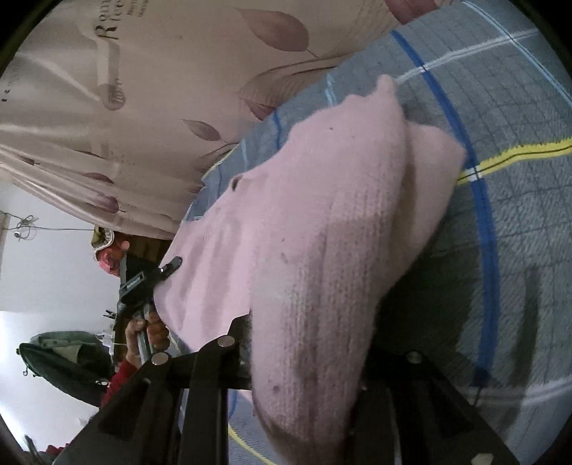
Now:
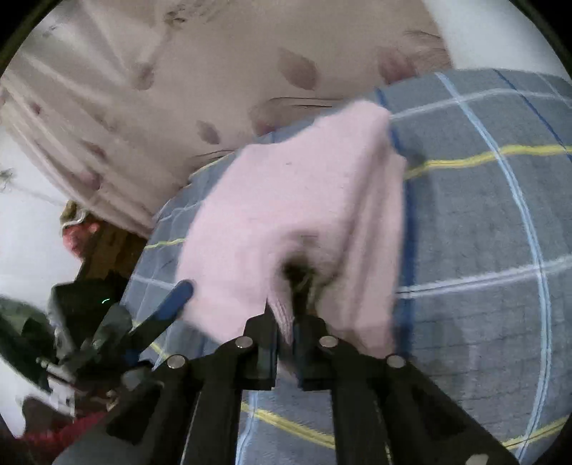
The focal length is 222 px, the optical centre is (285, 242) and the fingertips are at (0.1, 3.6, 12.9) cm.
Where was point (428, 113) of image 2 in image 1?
[478, 57]
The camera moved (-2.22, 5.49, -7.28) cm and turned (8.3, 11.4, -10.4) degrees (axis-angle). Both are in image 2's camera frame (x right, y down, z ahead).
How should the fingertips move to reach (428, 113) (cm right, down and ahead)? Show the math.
Same point in image 1: (478, 57)
Lens distortion: too large to triangulate
Depth by eye ≈ 18.8 cm
Right of the camera ≈ 17.1 cm
Down from the camera ≈ -15.3 cm
Offset = (right, down, depth) − fingertips = (17.1, -15.3, 18.8) − (0.1, 3.6, 12.9) = (17.0, -18.9, 5.9) cm
Between the fingers? no
